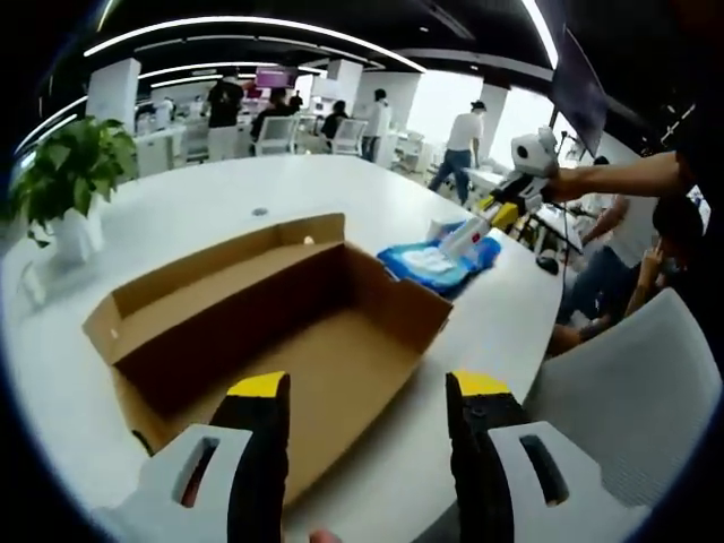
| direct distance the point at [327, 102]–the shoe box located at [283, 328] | 165.3 inches |
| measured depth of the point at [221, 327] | 7.5 inches |
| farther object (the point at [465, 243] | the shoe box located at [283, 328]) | the point at [465, 243] |
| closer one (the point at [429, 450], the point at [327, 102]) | the point at [429, 450] |
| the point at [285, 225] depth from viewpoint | 14.3 inches |
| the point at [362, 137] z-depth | 131.6 inches |
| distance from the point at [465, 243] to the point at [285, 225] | 10.9 inches |
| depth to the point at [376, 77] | 195.4 inches |
